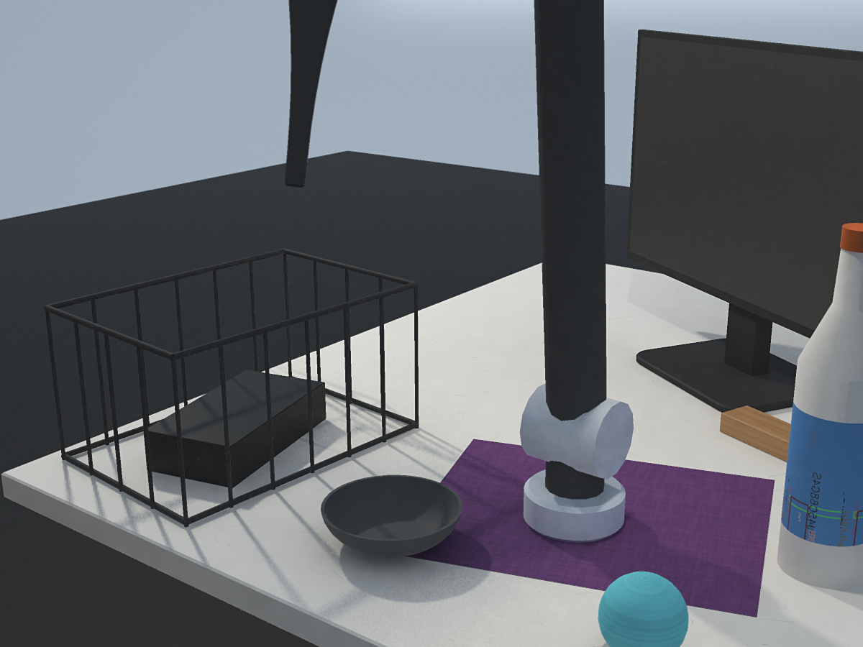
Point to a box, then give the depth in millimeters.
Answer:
[241,428], 1153 millimeters

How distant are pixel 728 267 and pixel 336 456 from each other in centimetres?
55.3

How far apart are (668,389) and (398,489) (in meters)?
0.45

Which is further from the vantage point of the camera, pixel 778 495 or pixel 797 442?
pixel 778 495

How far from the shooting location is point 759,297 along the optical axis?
134.1 centimetres

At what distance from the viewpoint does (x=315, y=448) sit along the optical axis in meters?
1.21

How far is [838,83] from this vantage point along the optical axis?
1177mm

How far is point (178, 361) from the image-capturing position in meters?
3.48

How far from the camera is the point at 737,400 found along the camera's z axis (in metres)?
1.32

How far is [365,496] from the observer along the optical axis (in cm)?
106.2

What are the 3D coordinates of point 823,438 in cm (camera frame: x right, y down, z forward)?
(31.6, 9.2, 90.7)

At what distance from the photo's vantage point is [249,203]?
5.71 metres

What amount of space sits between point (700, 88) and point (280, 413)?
66.0 cm

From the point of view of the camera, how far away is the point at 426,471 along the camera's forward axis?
3.807ft

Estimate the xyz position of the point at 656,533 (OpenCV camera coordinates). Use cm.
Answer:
(20.7, 19.3, 103.4)

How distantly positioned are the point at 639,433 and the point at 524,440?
267 mm

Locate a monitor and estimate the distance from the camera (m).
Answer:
[743,197], 1.346 m

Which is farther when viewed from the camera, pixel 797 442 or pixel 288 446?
pixel 288 446
